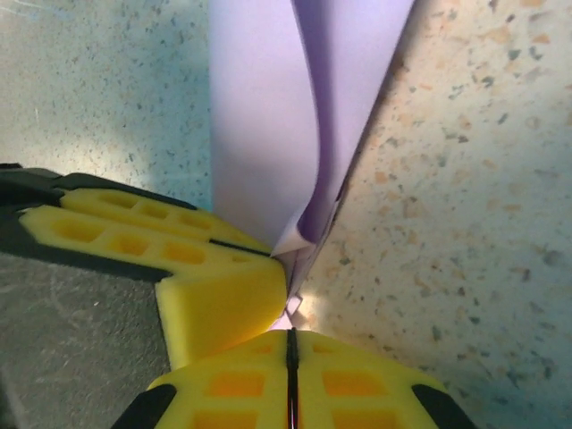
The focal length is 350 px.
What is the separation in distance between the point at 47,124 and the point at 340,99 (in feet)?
0.933

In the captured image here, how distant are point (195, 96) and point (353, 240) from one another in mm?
80

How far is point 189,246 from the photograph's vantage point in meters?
0.087

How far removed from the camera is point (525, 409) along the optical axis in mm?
64

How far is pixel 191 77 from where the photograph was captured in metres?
0.125

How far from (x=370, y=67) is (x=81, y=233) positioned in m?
0.073

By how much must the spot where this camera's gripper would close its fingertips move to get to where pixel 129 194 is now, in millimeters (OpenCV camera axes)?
(-50, -42, 13)

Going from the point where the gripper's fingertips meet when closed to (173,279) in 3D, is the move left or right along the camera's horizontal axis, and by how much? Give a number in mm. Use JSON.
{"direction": "left", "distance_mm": 24}

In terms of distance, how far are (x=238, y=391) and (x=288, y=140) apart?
59mm

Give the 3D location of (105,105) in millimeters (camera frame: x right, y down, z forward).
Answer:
(-97, -60, 185)

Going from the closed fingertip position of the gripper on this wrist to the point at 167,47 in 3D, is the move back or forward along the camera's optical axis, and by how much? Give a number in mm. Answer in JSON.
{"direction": "forward", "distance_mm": 41}

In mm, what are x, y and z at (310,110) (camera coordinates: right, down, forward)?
(6, -26, 83)

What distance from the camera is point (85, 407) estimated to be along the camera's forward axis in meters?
0.073

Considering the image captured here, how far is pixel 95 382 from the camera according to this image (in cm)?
7.1

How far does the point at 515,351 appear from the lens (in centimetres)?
6.4

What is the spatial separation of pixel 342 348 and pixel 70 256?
0.194ft

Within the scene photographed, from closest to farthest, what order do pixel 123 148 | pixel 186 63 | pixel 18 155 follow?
pixel 186 63, pixel 123 148, pixel 18 155

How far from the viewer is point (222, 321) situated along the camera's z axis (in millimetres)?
80

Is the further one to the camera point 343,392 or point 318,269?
point 318,269

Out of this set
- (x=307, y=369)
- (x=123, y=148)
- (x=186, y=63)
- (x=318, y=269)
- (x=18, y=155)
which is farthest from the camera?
(x=18, y=155)

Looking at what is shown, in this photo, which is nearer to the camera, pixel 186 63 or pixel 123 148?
pixel 186 63

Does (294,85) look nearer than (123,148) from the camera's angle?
Yes

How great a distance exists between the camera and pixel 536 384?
62mm

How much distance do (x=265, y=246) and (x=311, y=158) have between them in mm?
31

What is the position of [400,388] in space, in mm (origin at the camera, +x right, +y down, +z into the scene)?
(20, 30, 61)

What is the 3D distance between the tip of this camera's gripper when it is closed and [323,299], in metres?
0.015

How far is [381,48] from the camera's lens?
0.234ft
